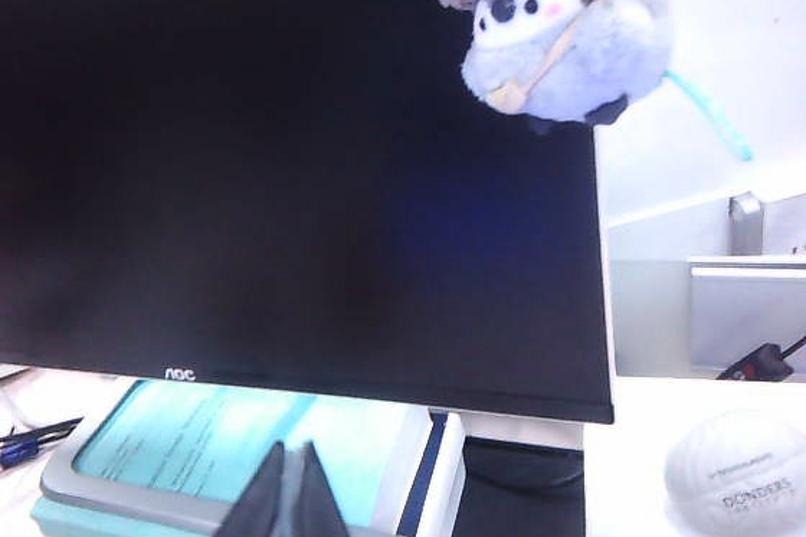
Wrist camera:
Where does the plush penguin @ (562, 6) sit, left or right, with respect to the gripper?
right
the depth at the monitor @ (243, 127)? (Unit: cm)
Its depth is about 31.0 centimeters.
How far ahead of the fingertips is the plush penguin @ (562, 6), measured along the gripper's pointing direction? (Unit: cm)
Still 12.0 centimeters.
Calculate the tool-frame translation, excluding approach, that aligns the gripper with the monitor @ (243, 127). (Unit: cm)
Move the gripper 4.8 centimeters left and 5.2 centimeters down.
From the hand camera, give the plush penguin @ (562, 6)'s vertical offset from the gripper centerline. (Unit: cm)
The plush penguin @ (562, 6) is 3.2 centimeters up.
